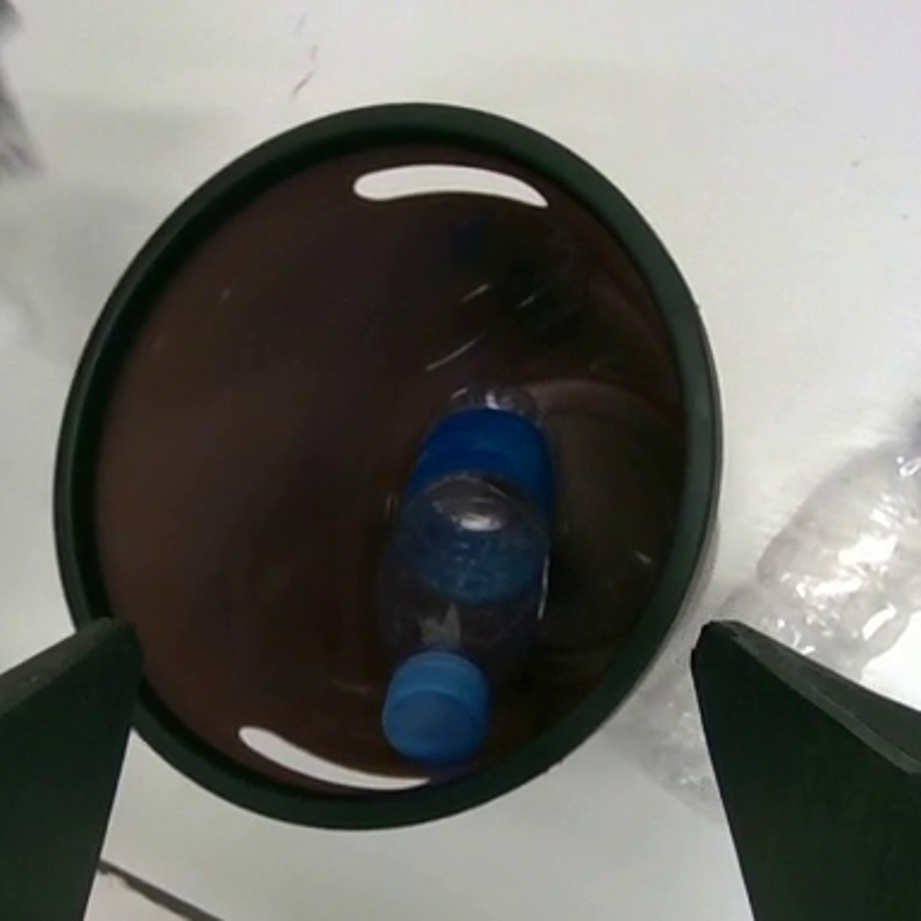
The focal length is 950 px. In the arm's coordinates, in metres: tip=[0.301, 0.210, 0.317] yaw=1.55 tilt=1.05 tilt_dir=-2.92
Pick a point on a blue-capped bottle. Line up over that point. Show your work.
Blue-capped bottle: at (486, 450)
Going straight down, the gripper lands at: (681, 638)
Gap right in the image ≈ -0.061 m
Gap up in the image ≈ 0.077 m
Image right, in the arm's axes = (cos(yaw), sin(yaw)) = (cos(1.55), sin(1.55)) = (0.021, 1.000)
Image up, in the arm's axes = (-sin(yaw), cos(yaw)) = (-1.000, 0.021)
Move = gap right × image right + gap up × image up = -0.061 × (0.021, 1.000) + 0.077 × (-1.000, 0.021) = (-0.078, -0.059) m
New position = tip + move = (0.301, 0.210) + (-0.078, -0.059) = (0.223, 0.151) m
Length of the move = √((-0.078)² + (-0.059)²) = 0.098 m
Lined up already (within 0.02 m)? 0.098 ≥ 0.02, so no
